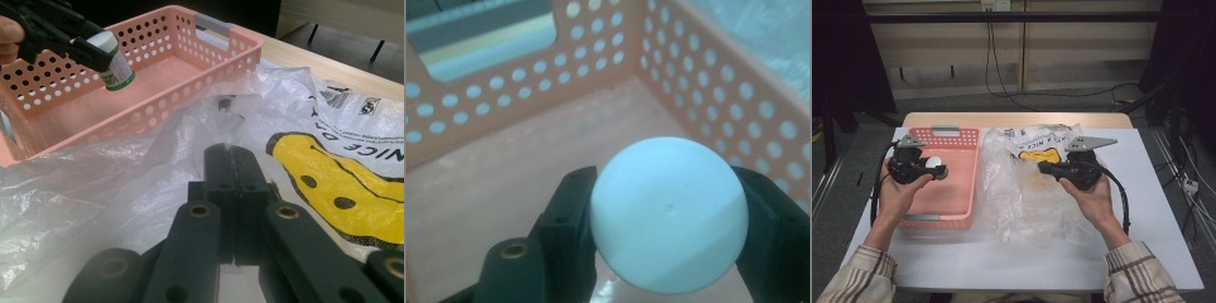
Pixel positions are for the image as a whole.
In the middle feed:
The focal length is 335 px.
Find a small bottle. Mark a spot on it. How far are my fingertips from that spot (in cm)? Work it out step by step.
Where the fingertips would meet: at (658, 194), depth ≈ 11.4 cm
Small bottle: at (667, 216), depth ≈ 7.9 cm
Forward = object depth - fingertip depth = 7.9 - 11.4 = -3.5 cm
Right of the fingertips ≈ -0.1 cm
Down from the fingertips ≈ 0.3 cm
Total distance = √(forward² + right² + down²) = √((-3.5)² + (-0.1)² + 0.3²) = 3.5 cm
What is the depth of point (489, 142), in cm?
23.4
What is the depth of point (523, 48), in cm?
20.9
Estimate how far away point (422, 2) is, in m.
1.413
